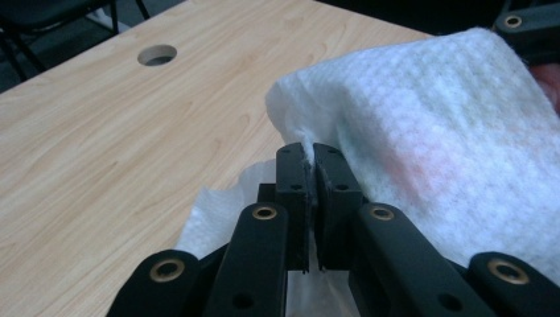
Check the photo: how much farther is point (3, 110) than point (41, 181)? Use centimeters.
The front-to-back separation from point (41, 181) back to point (3, 110) is 5.6 centimetres.
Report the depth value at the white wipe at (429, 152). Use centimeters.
From where the picture was taken, the white wipe at (429, 152) is about 10.2 centimetres away.
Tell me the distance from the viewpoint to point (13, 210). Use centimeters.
Point (13, 210) has a depth from the camera of 23.1 centimetres.
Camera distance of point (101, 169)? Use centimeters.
The depth of point (101, 169) is 25.6 centimetres.
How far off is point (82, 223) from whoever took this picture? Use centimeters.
Looking through the camera, point (82, 223) is about 22.3 centimetres away.
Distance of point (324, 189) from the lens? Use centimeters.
The z-distance from the camera to point (324, 189) is 8.2 centimetres.
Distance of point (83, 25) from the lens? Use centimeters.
The distance from the camera to point (83, 25) is 157.1 centimetres.
